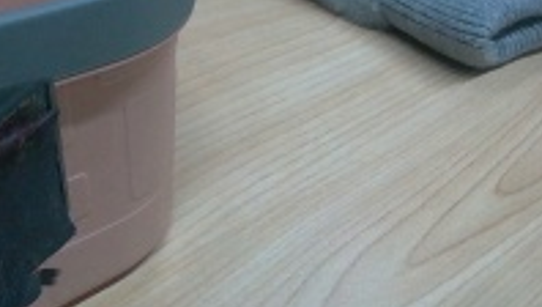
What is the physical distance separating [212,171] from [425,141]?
0.274 feet

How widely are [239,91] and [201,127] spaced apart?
1.19 inches

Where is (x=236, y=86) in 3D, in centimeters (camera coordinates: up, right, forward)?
(2.9, -1.5, 25.6)

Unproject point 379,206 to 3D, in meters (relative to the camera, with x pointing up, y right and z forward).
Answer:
(-0.017, 0.036, 0.201)

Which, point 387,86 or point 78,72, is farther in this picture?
point 387,86

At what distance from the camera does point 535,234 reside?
7.61 inches

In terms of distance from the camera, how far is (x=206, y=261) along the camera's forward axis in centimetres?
18.1

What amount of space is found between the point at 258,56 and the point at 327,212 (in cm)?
10.5

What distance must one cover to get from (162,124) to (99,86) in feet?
0.099

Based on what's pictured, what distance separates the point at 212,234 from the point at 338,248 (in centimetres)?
3.9

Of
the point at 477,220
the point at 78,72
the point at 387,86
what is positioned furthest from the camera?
the point at 387,86

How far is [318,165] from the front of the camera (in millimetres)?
217

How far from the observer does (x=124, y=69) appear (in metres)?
0.130

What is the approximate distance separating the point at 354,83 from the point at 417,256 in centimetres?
9.8

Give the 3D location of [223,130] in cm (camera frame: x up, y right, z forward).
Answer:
(0.9, -1.8, 23.1)

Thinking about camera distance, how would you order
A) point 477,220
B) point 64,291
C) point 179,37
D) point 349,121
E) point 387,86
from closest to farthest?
point 64,291 < point 477,220 < point 349,121 < point 387,86 < point 179,37

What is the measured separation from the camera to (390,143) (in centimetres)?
22.9

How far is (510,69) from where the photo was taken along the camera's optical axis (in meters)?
0.276

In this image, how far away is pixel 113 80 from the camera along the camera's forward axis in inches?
5.08

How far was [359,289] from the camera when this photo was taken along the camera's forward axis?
0.575 ft

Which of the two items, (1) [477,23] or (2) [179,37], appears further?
(2) [179,37]

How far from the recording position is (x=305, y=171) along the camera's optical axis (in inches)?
8.42

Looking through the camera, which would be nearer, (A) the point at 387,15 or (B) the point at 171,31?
(B) the point at 171,31
